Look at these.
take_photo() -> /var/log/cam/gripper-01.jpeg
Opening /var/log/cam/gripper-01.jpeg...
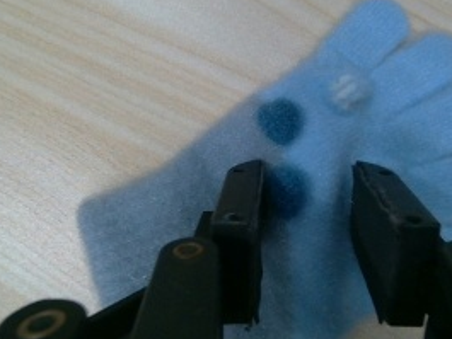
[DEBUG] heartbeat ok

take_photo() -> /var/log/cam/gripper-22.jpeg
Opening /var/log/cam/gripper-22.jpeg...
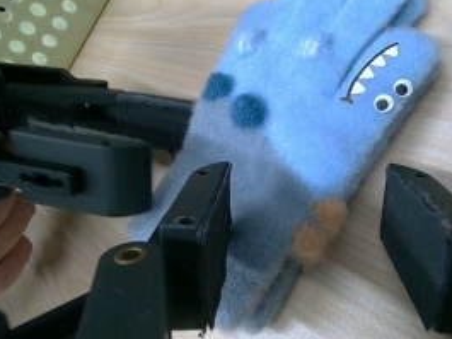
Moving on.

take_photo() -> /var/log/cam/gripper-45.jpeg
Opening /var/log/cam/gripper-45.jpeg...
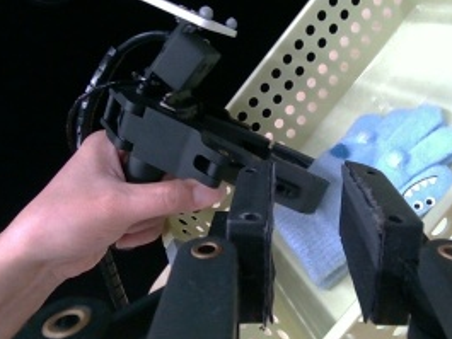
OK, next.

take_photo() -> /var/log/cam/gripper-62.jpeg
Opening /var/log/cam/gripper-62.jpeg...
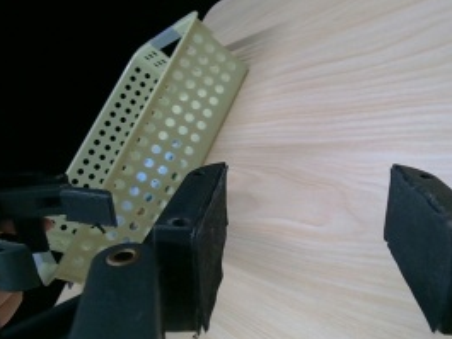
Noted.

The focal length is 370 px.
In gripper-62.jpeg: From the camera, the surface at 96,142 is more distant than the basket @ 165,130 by 168 millimeters.
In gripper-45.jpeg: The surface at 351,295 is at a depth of 225 millimeters.
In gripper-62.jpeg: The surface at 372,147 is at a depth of 220 millimeters.
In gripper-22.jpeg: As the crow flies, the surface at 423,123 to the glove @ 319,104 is 33 millimeters.
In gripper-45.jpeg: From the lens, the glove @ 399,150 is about 229 millimeters away.
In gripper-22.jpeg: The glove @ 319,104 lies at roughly 116 millimeters from the camera.
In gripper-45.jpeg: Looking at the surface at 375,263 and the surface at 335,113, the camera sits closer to the surface at 375,263.
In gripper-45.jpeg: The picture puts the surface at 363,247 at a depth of 78 millimeters.
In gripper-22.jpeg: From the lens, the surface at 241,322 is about 114 millimeters away.
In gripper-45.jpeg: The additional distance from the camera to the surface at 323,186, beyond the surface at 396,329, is 57 millimeters.
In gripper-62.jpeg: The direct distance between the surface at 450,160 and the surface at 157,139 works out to 266 millimeters.
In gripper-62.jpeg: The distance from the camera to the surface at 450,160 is 173 millimeters.
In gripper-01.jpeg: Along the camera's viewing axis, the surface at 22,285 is 119 millimeters out.
